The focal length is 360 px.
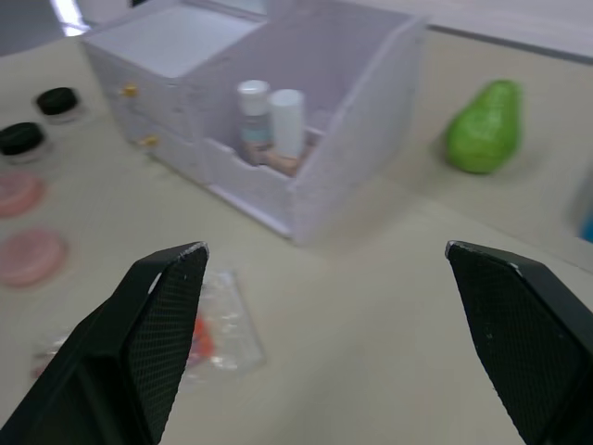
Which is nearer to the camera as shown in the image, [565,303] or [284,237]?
[565,303]

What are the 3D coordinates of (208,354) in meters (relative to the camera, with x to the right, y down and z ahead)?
(-0.064, 0.097, 0.260)

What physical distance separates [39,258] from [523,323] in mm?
377

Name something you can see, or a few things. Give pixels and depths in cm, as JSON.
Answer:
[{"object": "organizer", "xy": [277, 139], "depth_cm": 28.4}]

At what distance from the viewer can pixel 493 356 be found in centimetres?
7.9

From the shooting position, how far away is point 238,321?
0.908ft

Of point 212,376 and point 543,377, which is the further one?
point 212,376

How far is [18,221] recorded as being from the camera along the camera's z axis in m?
0.365

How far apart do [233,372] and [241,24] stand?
30.6 centimetres

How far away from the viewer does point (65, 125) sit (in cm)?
48.2

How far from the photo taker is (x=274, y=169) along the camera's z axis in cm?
30.3

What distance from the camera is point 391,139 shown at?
0.371 metres

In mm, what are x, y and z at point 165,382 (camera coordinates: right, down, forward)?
(-26, 32, 71)

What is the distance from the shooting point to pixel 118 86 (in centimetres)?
36.9

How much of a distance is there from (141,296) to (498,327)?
0.240ft

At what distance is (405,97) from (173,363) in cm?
33.9

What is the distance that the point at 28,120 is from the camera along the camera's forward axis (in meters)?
0.493

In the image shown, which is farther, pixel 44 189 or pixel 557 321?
pixel 44 189
